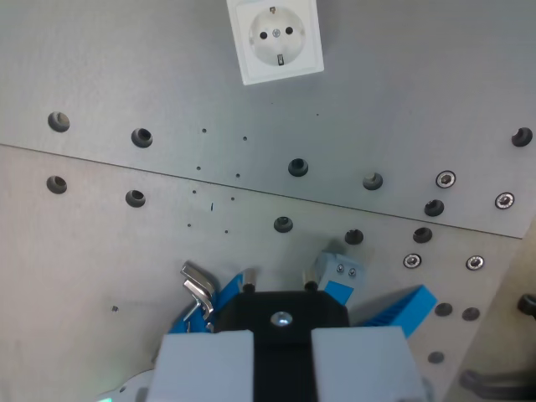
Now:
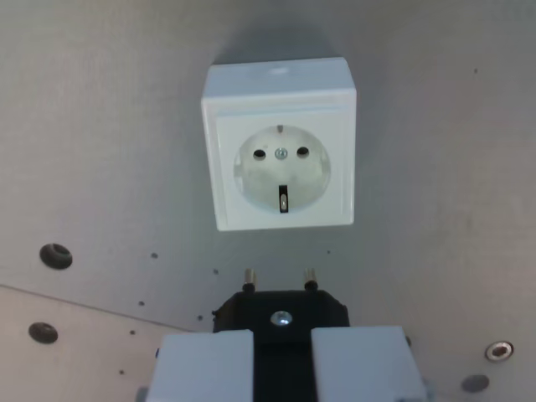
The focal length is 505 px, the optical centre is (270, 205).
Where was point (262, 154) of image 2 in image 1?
[265, 35]
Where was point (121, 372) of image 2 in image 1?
[189, 225]
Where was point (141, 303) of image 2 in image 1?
[199, 168]
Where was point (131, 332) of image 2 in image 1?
[193, 192]
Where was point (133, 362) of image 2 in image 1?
[196, 216]
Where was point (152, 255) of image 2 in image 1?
[203, 130]
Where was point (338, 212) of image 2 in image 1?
[313, 62]
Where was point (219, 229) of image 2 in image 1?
[244, 83]
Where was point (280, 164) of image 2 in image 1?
[276, 40]
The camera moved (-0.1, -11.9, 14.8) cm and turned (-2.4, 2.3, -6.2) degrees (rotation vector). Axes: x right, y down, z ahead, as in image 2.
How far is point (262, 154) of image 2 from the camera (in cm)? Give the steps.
In image 1: (265, 35)
Lens distortion: small
Without the rotation = (265, 35) rotated by (2.4, -2.3, 6.2) degrees = (264, 10)
Parallax in y = 10 - 154 = -144 px
Pixels from centre = 10 - 205 = -195 px
Depth = (focal length × move down - pixels from centre × move ahead) / parallax = (505 × (-11.9) - (-195) × 14.8) / (-144) = (-6009.5 - (-2886)) / (-144) = -3123.5 / (-144) = 21.7 cm
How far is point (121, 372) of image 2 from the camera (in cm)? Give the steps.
In image 1: (189, 225)
Lens distortion: small
Without the rotation = (189, 225) rotated by (2.4, -2.3, 6.2) degrees = (168, 194)
Parallax in y = 194 - 372 = -178 px
Pixels from centre = 194 - 205 = -11 px
Depth = (focal length × move down - pixels from centre × move ahead) / parallax = (505 × (-11.9) - (-11) × 14.8) / (-178) = (-6009.5 - (-162.8)) / (-178) = -5846.7 / (-178) = 32.8 cm
